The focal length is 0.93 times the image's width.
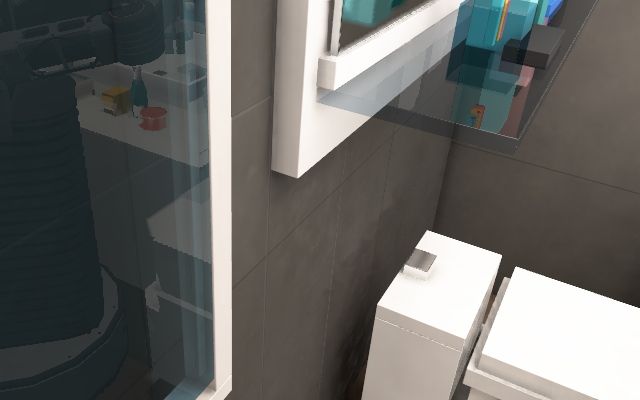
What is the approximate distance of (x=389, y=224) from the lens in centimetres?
174.6

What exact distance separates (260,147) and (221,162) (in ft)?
0.98

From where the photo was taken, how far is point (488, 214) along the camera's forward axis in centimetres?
225.6

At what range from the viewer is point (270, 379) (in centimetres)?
123.8

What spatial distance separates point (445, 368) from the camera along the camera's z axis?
1359mm

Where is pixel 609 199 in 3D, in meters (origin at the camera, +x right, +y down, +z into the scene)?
(0.983, -0.002, 2.020)

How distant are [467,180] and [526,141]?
0.881 feet

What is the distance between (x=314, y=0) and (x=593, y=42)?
1.35m

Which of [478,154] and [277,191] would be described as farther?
[478,154]

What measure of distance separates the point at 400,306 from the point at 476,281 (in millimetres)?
229

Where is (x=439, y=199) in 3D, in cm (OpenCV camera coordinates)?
(46.7, -0.2, 232.6)

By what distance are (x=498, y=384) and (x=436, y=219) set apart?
1.13m

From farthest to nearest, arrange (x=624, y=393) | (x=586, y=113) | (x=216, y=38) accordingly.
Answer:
(x=586, y=113) > (x=624, y=393) > (x=216, y=38)

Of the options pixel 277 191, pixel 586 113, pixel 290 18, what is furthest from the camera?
pixel 586 113

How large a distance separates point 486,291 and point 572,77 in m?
0.87

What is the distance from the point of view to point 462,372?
1.56 m

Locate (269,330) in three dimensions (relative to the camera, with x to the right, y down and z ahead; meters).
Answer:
(-0.098, 0.252, 1.150)

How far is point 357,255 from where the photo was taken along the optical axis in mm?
1542

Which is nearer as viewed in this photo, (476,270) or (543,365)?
(543,365)

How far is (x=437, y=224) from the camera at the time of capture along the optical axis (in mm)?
2381

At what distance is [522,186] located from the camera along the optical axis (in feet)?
7.03

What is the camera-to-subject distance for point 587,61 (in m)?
1.86

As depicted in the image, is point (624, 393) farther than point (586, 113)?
No
